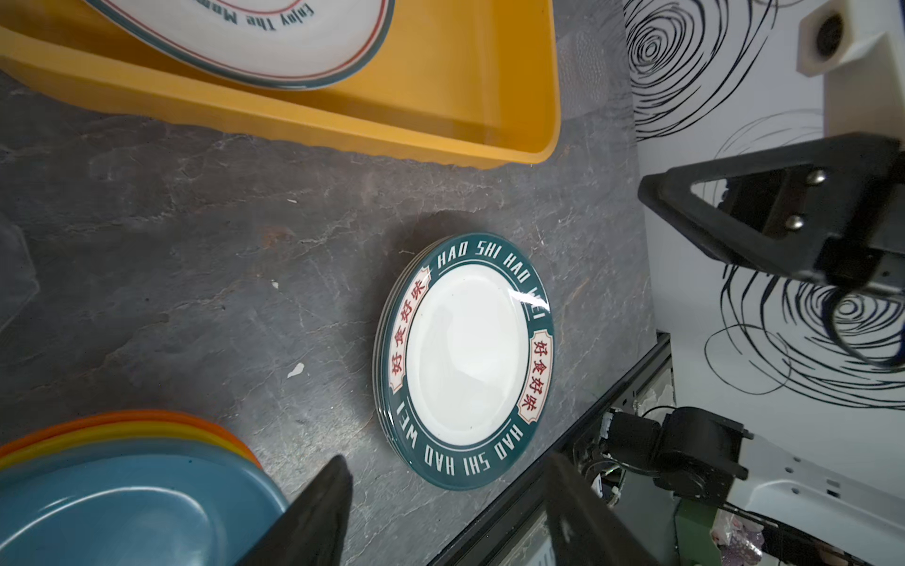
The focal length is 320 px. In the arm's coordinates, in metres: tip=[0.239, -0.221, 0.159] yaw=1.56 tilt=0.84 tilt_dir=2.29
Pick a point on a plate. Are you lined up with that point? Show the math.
Plate: pixel (463, 360)
Spot straight below the gripper: (298, 380)
Gap right in the picture ≈ 0.137 m
Gap up in the picture ≈ 0.000 m
Picture right, in the arm's axes = (cos(yaw), sin(yaw)) = (cos(1.56), sin(1.56)) = (0.011, 1.000)
Picture up, in the arm's axes = (-sin(yaw), cos(yaw)) = (-1.000, 0.011)
Move = gap right · picture right + gap up · picture up = 0.137 · (0.011, 1.000) + 0.000 · (-1.000, 0.011) = (0.002, 0.137) m
Target = tip + move = (0.239, -0.221) + (0.002, 0.137) = (0.241, -0.084) m
Length of the move = √(0.002² + 0.137²) = 0.137 m
Lined up (within 0.02 m)? 0.137 ≥ 0.02, so no
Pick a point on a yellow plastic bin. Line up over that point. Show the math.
Yellow plastic bin: pixel (454, 97)
Spot straight below the gripper: (298, 380)
Gap right in the picture ≈ 0.128 m
Gap up in the picture ≈ 0.229 m
Picture right, in the arm's axes = (cos(yaw), sin(yaw)) = (cos(1.56), sin(1.56)) = (0.011, 1.000)
Picture up, in the arm's axes = (-sin(yaw), cos(yaw)) = (-1.000, 0.011)
Move = gap right · picture right + gap up · picture up = 0.128 · (0.011, 1.000) + 0.229 · (-1.000, 0.011) = (-0.228, 0.131) m
Target = tip + move = (0.239, -0.221) + (-0.228, 0.131) = (0.011, -0.090) m
Length of the move = √((-0.228)² + 0.131²) = 0.263 m
Lined up before the move (within 0.02 m)? 0.263 ≥ 0.02, so no
